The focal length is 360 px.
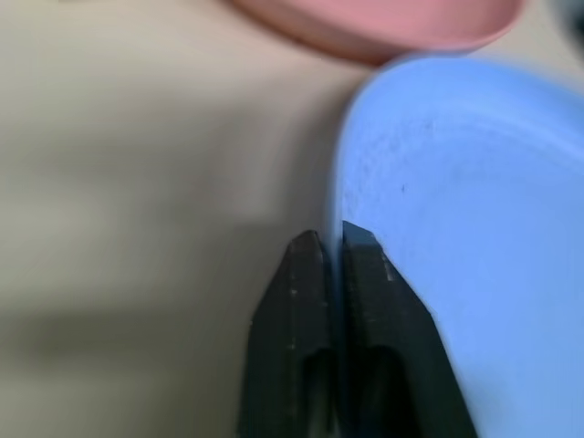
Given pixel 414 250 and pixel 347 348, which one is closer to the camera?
pixel 347 348

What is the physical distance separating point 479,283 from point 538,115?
0.101 metres

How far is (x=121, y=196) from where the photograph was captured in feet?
0.352

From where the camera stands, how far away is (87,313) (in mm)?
93

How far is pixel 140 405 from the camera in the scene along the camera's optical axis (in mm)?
88

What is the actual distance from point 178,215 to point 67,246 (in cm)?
3.1

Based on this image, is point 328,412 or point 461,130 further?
point 461,130

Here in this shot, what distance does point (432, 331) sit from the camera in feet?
0.205

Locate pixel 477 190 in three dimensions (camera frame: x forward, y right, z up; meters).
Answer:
(0.144, 0.076, 0.012)

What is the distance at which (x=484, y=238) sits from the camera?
0.131 metres

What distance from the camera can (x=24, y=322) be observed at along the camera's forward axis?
0.292 feet

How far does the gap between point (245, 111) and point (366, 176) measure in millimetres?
50

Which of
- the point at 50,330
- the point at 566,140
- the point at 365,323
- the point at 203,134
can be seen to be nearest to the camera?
the point at 365,323

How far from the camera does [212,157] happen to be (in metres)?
0.122

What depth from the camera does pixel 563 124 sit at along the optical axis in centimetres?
17.2

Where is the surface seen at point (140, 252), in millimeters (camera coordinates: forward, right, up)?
(102, -42, -9)

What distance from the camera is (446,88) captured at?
5.86 inches

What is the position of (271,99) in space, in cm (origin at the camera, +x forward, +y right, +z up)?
(14.0, -0.6, 4.7)

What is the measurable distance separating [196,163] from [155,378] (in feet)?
0.214

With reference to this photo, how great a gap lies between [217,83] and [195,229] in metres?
0.060

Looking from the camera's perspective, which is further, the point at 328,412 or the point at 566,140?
the point at 566,140

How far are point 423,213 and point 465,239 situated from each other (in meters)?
0.018

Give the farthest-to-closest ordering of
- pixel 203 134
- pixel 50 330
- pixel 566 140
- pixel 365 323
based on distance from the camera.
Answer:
pixel 566 140
pixel 203 134
pixel 50 330
pixel 365 323
